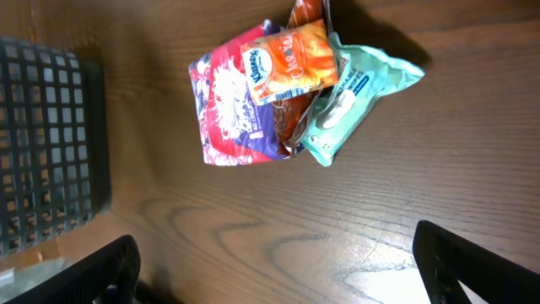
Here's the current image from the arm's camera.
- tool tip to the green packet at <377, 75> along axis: 15 centimeters
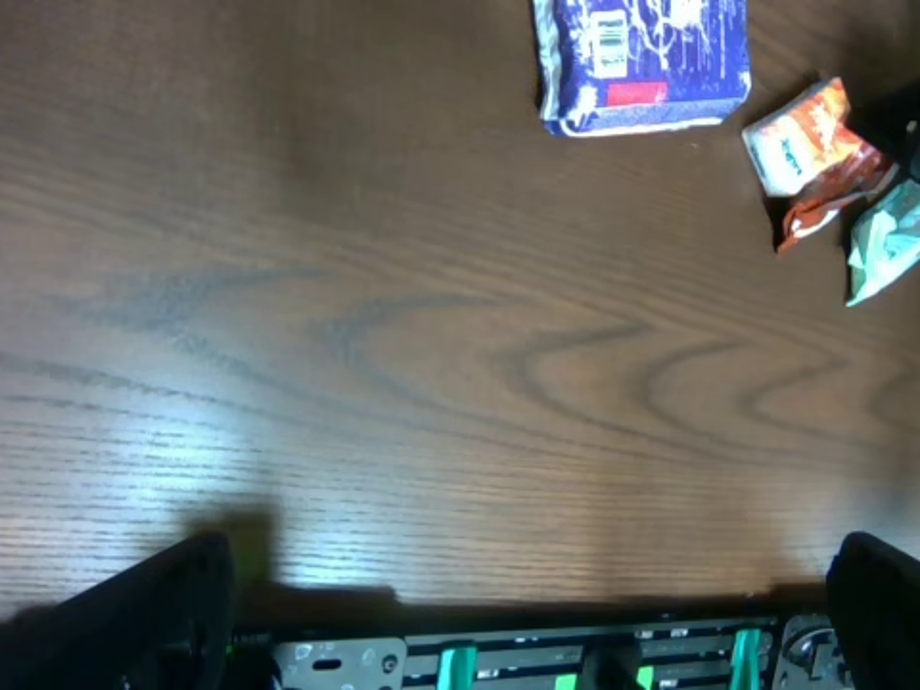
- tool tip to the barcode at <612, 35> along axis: 31 centimeters
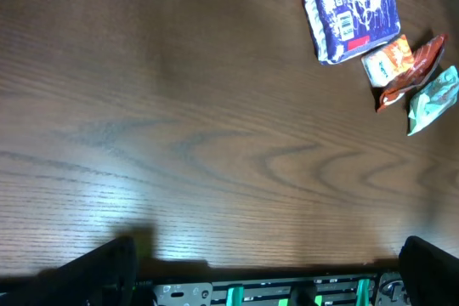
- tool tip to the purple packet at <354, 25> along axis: 34 centimeters
